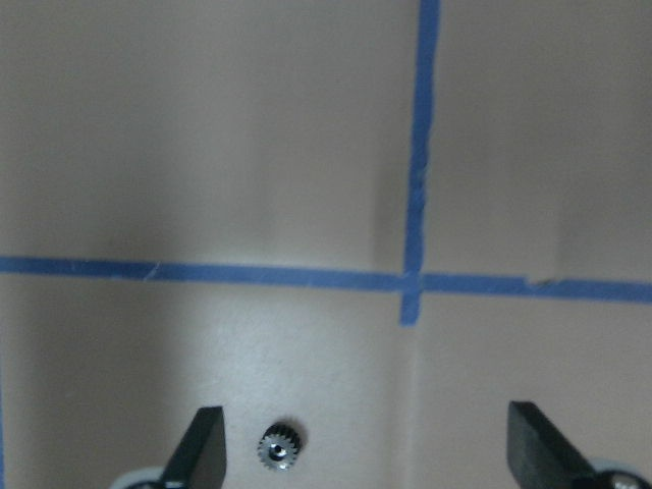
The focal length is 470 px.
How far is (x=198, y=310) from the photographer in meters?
0.26

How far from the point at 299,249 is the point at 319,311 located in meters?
0.03

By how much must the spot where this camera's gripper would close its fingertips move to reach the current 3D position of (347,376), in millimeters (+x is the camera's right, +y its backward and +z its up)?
(-1, -89, -12)

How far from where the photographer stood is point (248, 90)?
24.1 cm

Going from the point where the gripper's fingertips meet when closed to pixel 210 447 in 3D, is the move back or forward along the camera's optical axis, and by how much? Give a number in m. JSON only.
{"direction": "back", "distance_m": 0.032}

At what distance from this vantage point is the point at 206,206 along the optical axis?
0.25 m

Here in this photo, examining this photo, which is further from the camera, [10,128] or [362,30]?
[10,128]

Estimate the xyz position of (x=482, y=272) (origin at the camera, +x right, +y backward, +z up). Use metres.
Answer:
(0.076, -0.233, -0.014)

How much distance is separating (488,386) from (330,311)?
0.288 ft

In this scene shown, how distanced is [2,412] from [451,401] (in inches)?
10.34

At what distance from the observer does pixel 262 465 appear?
261mm

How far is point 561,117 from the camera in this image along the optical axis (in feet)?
0.72

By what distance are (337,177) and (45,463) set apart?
0.24m

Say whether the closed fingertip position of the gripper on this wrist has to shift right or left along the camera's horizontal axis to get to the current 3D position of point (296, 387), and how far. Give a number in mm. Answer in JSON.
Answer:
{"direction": "left", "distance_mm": 28}

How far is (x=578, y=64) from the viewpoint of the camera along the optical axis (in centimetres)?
21.8

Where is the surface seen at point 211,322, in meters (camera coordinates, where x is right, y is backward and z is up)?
(-0.063, -0.257, -0.042)

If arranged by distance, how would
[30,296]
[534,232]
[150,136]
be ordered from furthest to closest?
[30,296] → [150,136] → [534,232]

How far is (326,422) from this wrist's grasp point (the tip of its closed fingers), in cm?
10.1

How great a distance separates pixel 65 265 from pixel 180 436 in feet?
0.38

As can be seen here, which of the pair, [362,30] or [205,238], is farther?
[205,238]

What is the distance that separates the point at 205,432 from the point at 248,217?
13.7 cm

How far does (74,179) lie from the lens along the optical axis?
261 mm

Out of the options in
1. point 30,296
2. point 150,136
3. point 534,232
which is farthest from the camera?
point 30,296

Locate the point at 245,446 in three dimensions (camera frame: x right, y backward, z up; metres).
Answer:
(-0.046, -0.261, -0.112)

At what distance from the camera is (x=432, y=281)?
0.779ft

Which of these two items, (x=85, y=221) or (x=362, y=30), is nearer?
(x=362, y=30)

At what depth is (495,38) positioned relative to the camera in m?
0.22
